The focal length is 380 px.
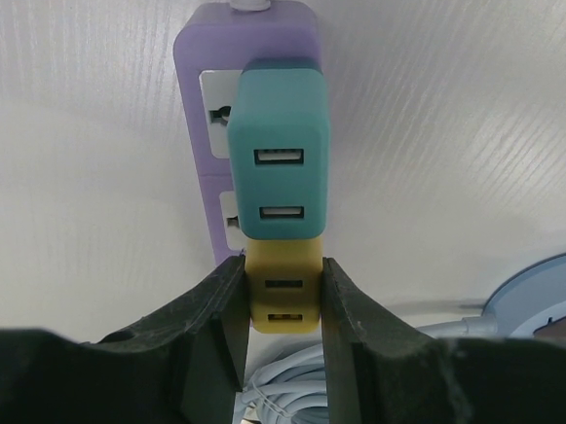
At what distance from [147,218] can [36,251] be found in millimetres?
77

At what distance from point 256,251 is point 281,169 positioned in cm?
3.6

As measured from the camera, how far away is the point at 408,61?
6.03 inches

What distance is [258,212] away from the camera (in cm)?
10.6

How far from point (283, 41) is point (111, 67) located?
8.3 cm

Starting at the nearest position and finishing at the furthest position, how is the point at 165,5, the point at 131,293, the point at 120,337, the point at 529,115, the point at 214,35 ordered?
the point at 120,337, the point at 214,35, the point at 165,5, the point at 529,115, the point at 131,293

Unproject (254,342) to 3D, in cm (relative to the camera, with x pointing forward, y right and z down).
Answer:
(27.5, -2.0, 9.5)

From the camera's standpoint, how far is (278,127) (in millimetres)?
90

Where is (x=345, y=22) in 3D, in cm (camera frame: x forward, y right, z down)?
(14.5, 2.4, -7.2)

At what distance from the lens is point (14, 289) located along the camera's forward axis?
0.251 m

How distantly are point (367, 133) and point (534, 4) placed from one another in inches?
3.03

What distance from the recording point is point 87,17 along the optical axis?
0.147 meters

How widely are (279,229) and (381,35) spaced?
0.300 ft

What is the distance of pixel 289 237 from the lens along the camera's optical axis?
4.42 inches

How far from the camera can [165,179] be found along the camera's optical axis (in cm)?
19.1

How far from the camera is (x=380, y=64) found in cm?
15.4

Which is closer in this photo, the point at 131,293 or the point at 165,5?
the point at 165,5

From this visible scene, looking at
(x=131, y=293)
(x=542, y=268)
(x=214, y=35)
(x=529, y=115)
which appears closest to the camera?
(x=214, y=35)

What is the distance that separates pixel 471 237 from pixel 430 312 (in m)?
0.069

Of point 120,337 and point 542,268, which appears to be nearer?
point 120,337

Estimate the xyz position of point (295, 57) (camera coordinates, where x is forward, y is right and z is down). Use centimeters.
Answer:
(11.6, 0.4, -4.7)

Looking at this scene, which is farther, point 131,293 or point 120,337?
point 131,293

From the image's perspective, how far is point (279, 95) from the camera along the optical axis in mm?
96
